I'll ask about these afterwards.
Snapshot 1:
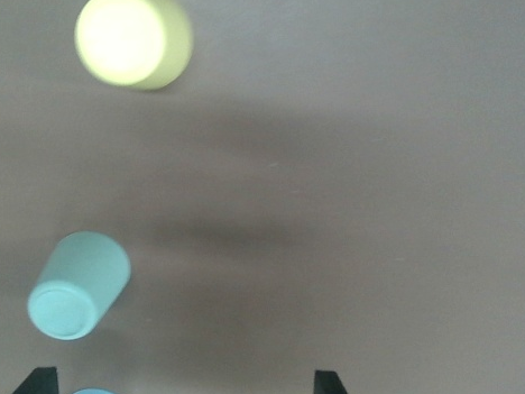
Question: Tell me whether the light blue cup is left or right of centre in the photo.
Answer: left

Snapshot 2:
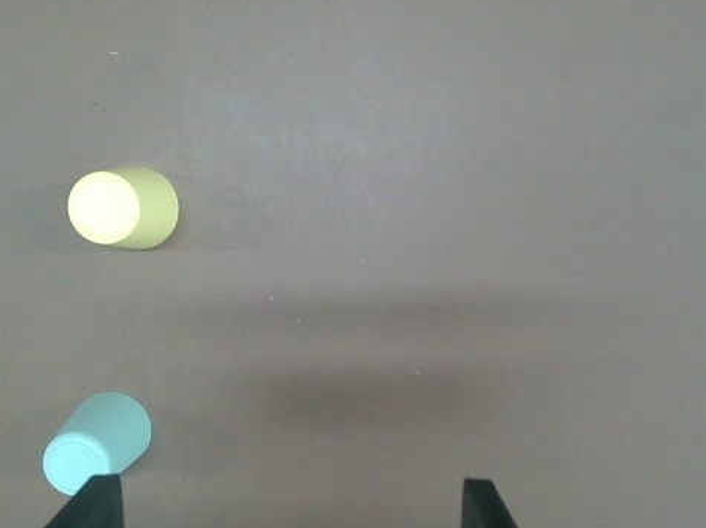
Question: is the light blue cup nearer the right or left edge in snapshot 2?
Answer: left

